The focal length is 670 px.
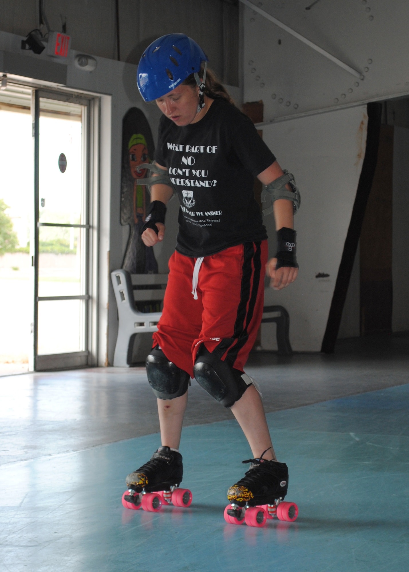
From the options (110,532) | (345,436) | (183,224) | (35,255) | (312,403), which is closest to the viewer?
(110,532)

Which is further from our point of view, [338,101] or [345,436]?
[338,101]

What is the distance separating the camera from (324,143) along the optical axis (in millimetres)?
7207

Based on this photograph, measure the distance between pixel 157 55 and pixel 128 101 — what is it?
15.4ft

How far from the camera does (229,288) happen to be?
2.21 meters

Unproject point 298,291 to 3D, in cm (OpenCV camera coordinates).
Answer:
(106, 6, 751)

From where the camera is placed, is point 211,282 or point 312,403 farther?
point 312,403

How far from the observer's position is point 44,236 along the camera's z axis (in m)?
6.26

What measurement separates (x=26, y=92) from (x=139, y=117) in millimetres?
1137

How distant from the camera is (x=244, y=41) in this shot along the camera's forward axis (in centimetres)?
795

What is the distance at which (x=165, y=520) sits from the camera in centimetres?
212

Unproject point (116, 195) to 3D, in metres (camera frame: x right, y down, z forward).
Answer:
(-0.87, -0.89, 6.58)

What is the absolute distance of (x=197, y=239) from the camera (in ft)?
7.68

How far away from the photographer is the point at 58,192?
6.36 metres

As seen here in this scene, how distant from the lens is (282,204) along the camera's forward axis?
2.21 meters

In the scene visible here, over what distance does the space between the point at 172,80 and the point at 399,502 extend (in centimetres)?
161

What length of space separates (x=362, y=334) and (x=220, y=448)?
665cm

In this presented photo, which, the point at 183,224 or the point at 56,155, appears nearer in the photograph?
the point at 183,224

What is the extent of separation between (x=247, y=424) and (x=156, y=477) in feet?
1.18

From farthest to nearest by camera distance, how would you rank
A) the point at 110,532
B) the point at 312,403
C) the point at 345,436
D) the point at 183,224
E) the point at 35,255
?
the point at 35,255, the point at 312,403, the point at 345,436, the point at 183,224, the point at 110,532

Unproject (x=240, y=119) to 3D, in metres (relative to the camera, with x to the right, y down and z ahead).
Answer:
(0.12, -0.55, 2.23)

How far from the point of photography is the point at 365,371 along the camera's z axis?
5.88 metres

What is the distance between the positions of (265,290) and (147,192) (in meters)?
1.93
